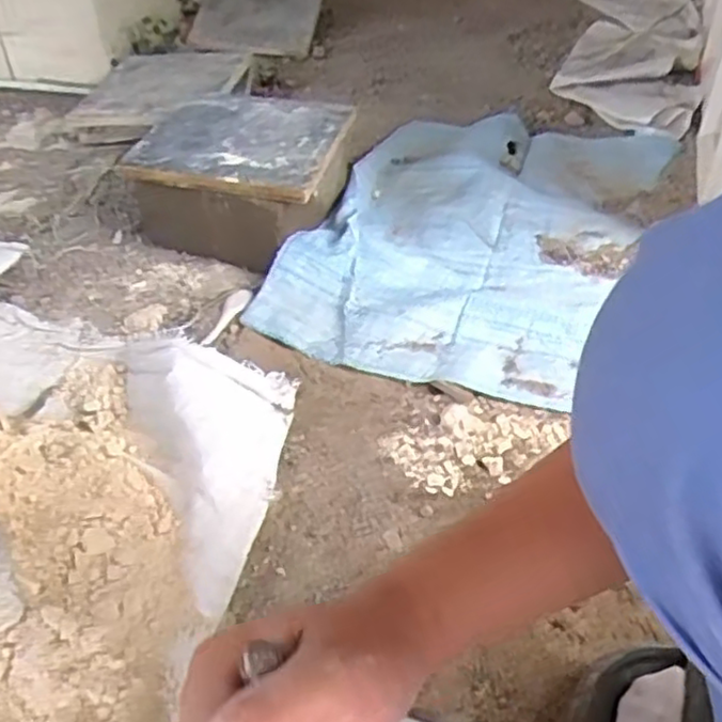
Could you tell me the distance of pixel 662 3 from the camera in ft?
5.690

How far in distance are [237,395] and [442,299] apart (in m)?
0.279

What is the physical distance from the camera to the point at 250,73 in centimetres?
136.3

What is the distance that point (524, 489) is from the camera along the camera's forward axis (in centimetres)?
37.4

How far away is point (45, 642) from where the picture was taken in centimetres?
52.9

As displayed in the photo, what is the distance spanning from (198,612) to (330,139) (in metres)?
0.613

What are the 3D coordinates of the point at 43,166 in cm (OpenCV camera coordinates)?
(-47.7, -29.2, 111.9)

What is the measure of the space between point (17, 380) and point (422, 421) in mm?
413

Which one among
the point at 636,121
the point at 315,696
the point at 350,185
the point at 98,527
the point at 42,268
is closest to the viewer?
the point at 315,696

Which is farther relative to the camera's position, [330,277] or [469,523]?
[330,277]

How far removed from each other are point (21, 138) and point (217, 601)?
916 mm

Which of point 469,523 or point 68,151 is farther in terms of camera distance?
point 68,151

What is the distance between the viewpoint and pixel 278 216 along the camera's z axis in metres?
0.874

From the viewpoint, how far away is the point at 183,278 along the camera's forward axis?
35.83 inches

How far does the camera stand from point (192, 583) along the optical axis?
1.944 ft

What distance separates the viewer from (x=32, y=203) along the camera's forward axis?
3.397 ft

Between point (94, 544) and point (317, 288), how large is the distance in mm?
392

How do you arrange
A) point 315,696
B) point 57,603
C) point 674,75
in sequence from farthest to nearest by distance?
1. point 674,75
2. point 57,603
3. point 315,696

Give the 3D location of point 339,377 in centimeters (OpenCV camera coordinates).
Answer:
(-2.4, 1.8, 80.4)

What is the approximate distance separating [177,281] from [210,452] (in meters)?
0.315

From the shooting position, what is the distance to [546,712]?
20.82 inches

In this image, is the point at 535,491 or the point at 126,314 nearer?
the point at 535,491

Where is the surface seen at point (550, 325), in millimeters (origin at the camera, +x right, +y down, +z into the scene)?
(211, -40, 828)
